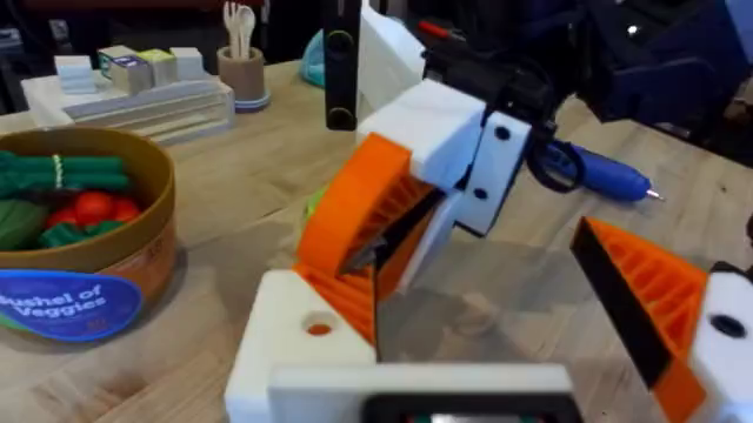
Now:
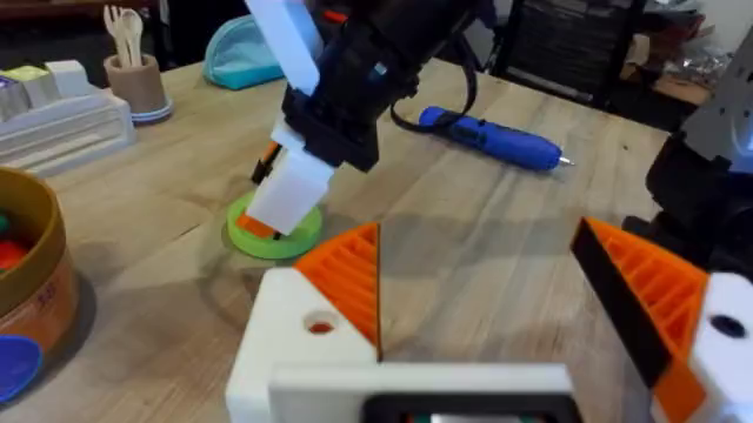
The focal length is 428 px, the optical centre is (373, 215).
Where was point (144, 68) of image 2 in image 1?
[250, 61]
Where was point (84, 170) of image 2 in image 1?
[188, 147]
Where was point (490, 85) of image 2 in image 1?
[577, 108]
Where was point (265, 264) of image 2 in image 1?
hidden
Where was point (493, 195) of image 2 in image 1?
[570, 220]
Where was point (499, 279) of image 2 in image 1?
[567, 304]
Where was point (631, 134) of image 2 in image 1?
[732, 176]
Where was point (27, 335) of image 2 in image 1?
[135, 281]
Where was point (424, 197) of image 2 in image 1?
hidden
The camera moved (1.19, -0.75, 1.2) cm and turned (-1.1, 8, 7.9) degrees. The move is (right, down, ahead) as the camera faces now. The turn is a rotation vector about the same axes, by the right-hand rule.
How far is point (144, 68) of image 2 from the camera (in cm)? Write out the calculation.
In image 1: (250, 61)
Lens distortion: small
With the camera's turn undone = (250, 61) rotated by (1.1, -8, -7.9) degrees = (159, 67)
Disparity in x = 159 − 144 = 15 px
Pixels from centre = 159 − 373 = -214 px
Depth = (focal length × move right − pixels from centre × move ahead) / disparity = (428 × 1.19 − (-214) × 1.2) / 15 = (509.32 − (-256.8)) / 15 = 766.12 / 15 = 51.1 cm
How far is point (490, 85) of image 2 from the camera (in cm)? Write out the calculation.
In image 1: (577, 108)
Lens distortion: small
With the camera's turn undone = (577, 108) rotated by (1.1, -8, -7.9) degrees = (493, 83)
Disparity in x = 493 − 490 = 3 px, too small to triangulate
Depth ≈ 86.8 cm
